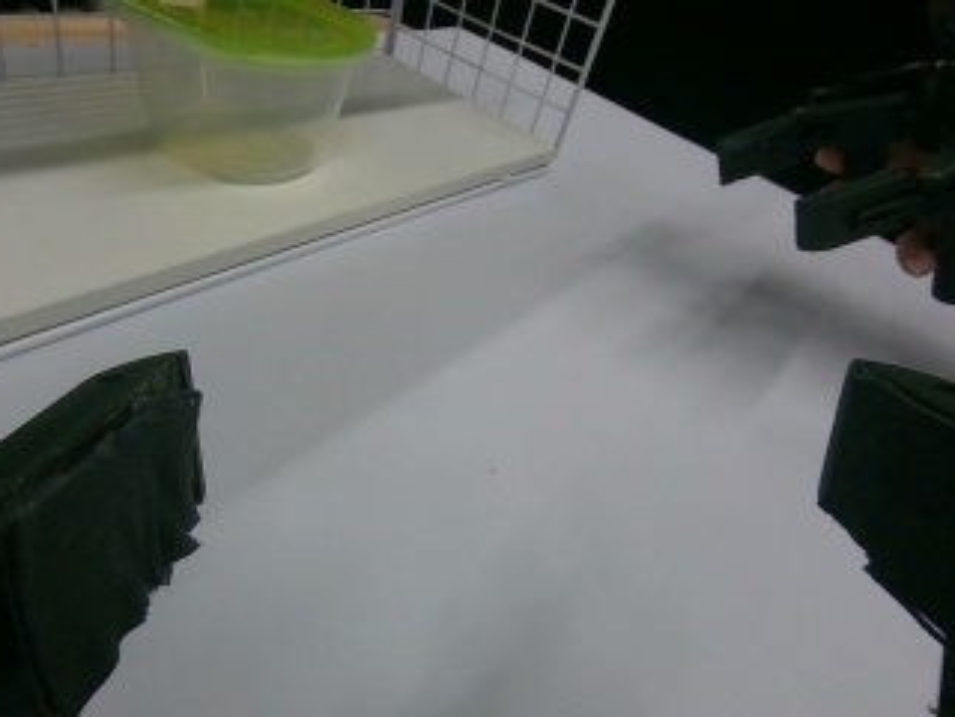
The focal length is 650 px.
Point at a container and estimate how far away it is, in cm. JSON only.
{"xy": [246, 64], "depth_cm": 23.5}
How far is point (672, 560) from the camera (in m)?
0.208
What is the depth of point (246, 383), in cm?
21.6
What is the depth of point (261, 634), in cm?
15.7
